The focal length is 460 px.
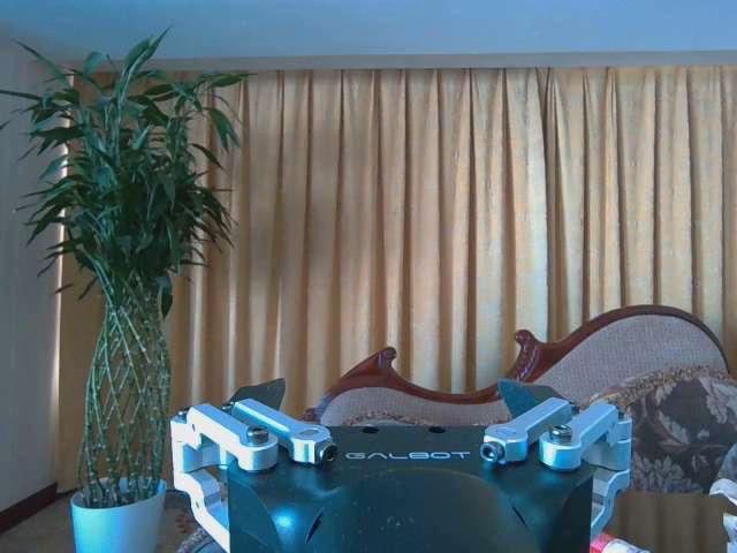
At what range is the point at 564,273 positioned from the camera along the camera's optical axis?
2.403 m

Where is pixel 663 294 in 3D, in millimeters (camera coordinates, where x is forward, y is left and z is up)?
(2391, -1555, -62)

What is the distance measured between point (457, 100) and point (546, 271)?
1.029m

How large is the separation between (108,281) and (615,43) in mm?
2445

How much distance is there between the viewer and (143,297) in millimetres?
1778

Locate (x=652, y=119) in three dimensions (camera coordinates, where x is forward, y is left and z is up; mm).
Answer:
(2425, -1517, 881)

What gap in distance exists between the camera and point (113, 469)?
67.60 inches

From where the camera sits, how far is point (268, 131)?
2487mm

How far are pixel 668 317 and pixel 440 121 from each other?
1.450 meters

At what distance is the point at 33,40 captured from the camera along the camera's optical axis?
2116mm

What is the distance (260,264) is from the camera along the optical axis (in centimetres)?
246.5

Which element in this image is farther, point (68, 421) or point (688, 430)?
point (68, 421)

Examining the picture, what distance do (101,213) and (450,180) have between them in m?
1.645

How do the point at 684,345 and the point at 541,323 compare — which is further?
the point at 541,323

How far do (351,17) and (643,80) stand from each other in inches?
64.77

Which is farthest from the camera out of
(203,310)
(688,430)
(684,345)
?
(203,310)

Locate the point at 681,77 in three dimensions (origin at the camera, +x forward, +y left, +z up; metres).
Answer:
(2.425, -1.672, 1.104)

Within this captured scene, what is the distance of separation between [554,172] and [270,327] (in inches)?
68.72

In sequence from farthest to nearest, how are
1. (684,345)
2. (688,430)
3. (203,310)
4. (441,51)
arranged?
(203,310)
(441,51)
(684,345)
(688,430)

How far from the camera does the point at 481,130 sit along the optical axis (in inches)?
95.63

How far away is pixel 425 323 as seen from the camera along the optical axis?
2.397 metres

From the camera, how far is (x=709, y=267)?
2378mm

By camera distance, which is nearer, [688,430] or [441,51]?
[688,430]
